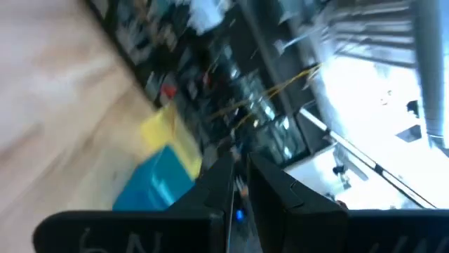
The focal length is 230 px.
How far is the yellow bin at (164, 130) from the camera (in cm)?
53.1
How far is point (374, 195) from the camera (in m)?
3.110
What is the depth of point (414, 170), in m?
2.665
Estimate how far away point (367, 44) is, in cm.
284.9
